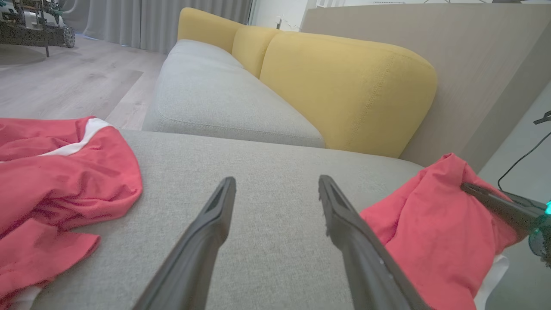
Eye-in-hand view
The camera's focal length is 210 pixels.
From the viewpoint, the spot at (78,97) is farther than the garment at pixel (430,232) by approximately 93.2 centimeters.
From the look of it, the spot at (78,35) is 258.3 centimeters from the camera.
The depth gap between the spot at (181,121) and the farther spot at (434,27) is 23.8 centimeters.
The camera sees the spot at (339,141) at a depth of 74.7 centimeters.
Looking at the spot at (270,66) and the spot at (126,168), what sits nearer the lens is the spot at (126,168).
The actual distance between the spot at (78,97) and the garment at pixel (430,232) is close to 166.3 centimeters.
The spot at (126,168) and the spot at (339,141) are 65.2 centimeters apart.
